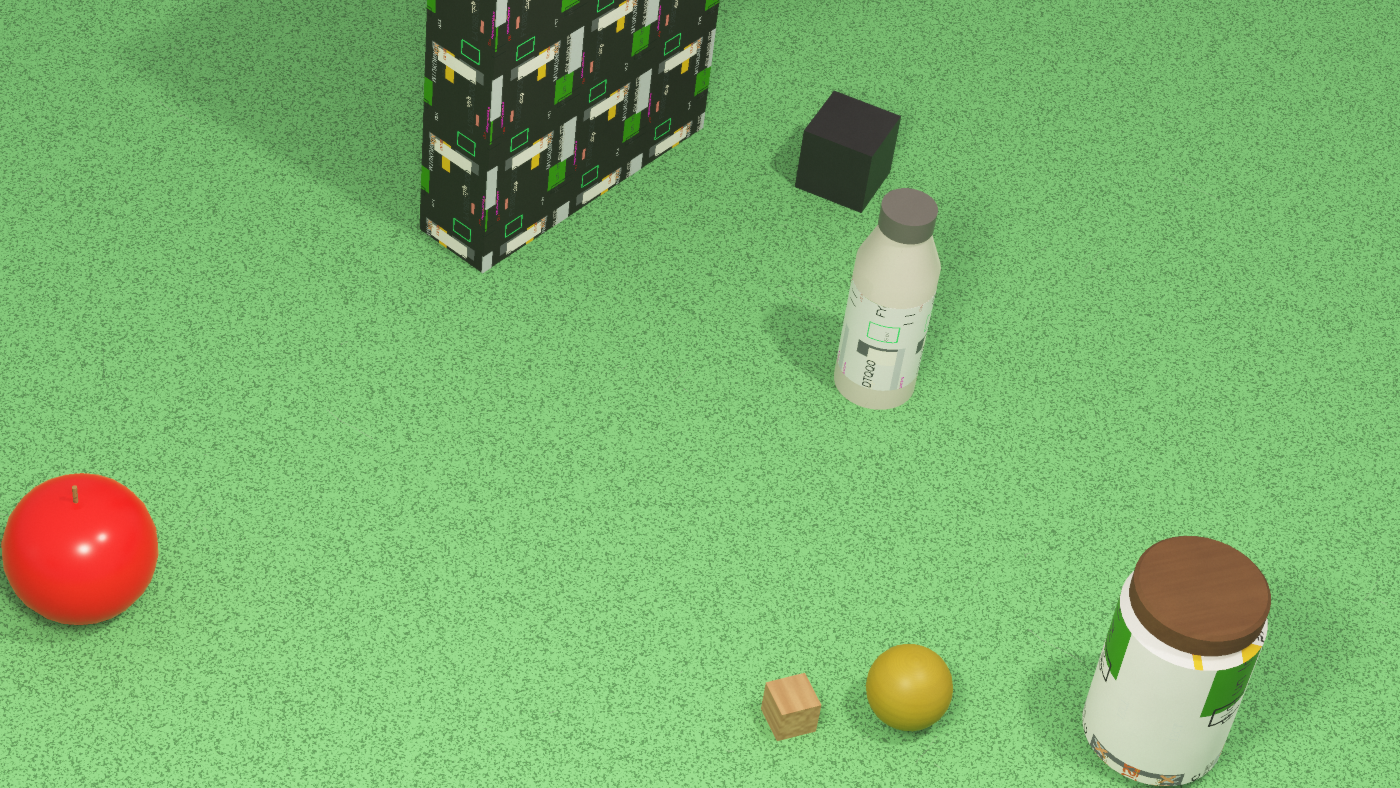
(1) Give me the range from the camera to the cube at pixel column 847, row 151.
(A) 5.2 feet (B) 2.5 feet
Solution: (A)
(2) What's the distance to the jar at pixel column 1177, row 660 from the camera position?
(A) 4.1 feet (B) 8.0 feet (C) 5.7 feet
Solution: (A)
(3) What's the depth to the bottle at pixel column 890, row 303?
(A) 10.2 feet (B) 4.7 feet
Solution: (B)
